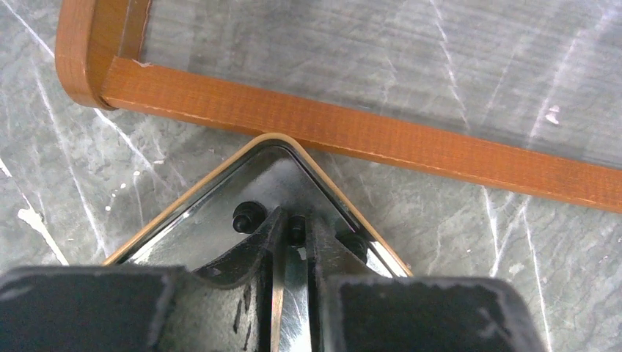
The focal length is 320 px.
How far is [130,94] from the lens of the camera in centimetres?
12.9

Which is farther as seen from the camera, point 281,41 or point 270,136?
point 281,41

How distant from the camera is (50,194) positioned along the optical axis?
0.498 feet

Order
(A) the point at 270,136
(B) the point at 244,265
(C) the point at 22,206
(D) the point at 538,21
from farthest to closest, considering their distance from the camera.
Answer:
(D) the point at 538,21 → (C) the point at 22,206 → (A) the point at 270,136 → (B) the point at 244,265

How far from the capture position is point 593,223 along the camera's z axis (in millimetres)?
179

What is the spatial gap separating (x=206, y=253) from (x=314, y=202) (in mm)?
59

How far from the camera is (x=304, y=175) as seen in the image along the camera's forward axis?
0.518ft

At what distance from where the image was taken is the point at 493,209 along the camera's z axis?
0.173m

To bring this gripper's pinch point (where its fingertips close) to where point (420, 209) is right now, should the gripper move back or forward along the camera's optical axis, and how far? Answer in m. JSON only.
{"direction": "forward", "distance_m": 0.020}

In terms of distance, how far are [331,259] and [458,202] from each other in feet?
0.369

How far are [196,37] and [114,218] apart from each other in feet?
0.323

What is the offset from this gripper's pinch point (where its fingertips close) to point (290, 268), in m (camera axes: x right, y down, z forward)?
(-0.004, 0.028, 0.009)

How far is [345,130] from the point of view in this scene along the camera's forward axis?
0.139 metres

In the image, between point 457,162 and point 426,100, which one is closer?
point 457,162

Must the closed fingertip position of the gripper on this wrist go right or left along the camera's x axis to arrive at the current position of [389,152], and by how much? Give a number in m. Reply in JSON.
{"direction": "right", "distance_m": 0.041}

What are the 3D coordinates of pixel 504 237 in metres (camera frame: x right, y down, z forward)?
(0.108, 0.033, 0.174)

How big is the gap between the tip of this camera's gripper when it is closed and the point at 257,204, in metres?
0.022

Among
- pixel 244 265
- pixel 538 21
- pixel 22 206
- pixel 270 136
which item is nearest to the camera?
pixel 244 265

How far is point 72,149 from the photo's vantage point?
0.152 m

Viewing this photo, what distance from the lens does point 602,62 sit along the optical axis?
0.580 feet

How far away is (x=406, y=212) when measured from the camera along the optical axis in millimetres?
168

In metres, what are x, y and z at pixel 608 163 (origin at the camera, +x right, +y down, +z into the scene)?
(0.169, -0.008, 0.178)

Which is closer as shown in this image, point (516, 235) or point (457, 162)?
point (457, 162)

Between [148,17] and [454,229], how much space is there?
0.190 metres

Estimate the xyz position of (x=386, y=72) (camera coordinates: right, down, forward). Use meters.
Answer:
(0.040, -0.055, 0.165)
